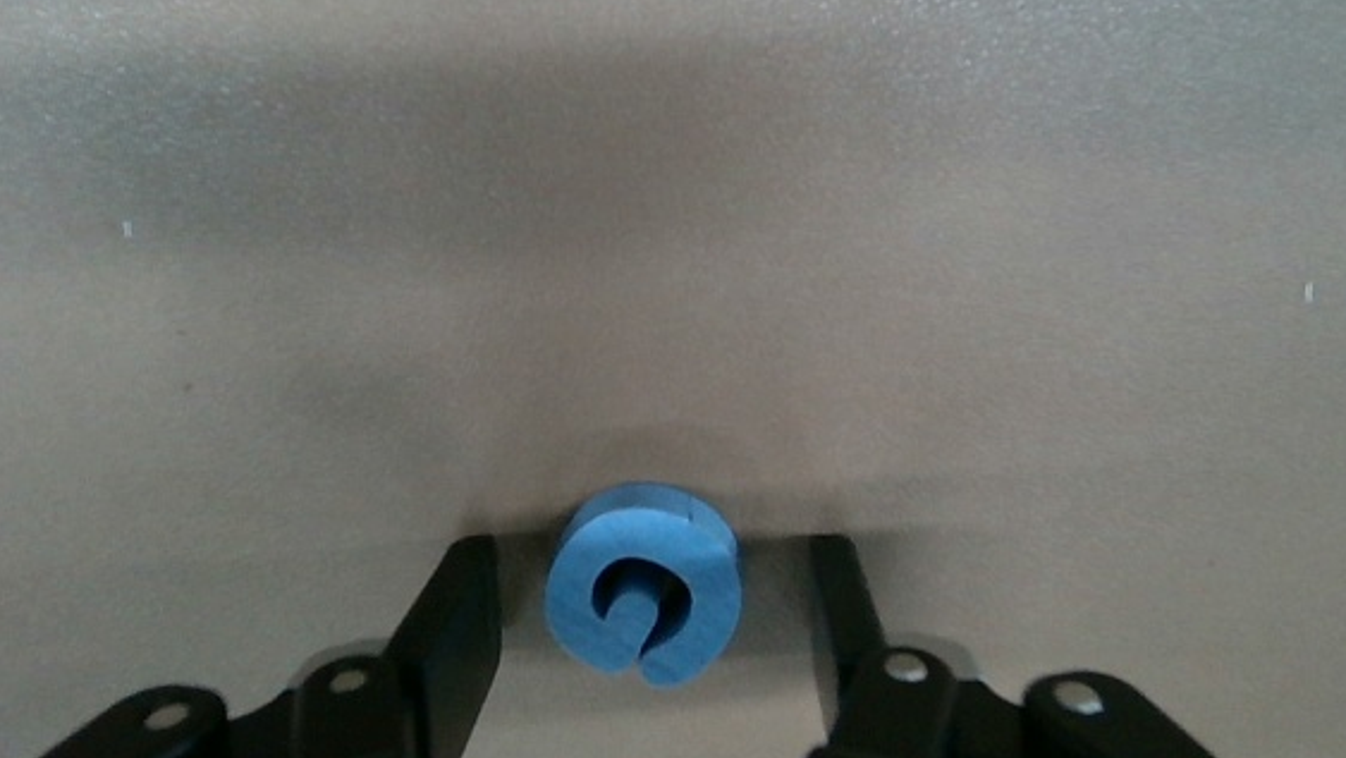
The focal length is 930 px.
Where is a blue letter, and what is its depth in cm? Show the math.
Position in the image: (639, 584)
Endpoints: (554, 558), (741, 607)
Apparent size = √((741 - 554)² + (607 - 558)²) = 193 px
True size ≈ 3.0 cm
Distance from the camera = focal length · true size / apparent size = 930 · 3.0 / 193 = 14.5 cm
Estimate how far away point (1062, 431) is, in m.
0.148
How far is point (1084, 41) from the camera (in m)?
0.135
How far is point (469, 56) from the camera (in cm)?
13.5
